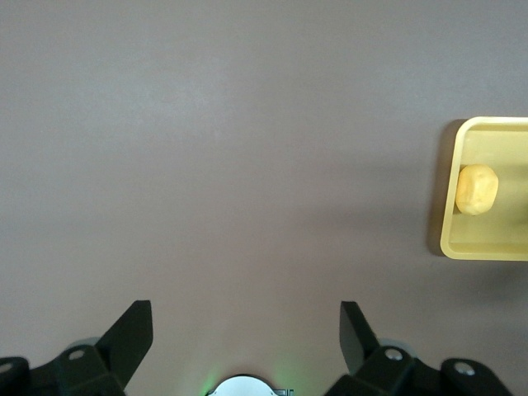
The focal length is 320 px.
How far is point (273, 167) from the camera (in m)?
0.61
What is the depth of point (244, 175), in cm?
61.1
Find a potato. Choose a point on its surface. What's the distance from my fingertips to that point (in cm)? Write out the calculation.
Where the fingertips would meet: pixel (246, 322), depth ≈ 16.4 cm
Potato: pixel (476, 189), depth ≈ 55.7 cm
Forward = object depth - fingertip depth = 55.7 - 16.4 = 39.3 cm
Right of the fingertips ≈ 37.9 cm
Down from the fingertips ≈ -8.4 cm
Straight-line distance = √(forward² + right² + down²) = √(39.3² + 37.9² + (-8.4)²) = 55.2 cm
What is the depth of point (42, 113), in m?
0.60
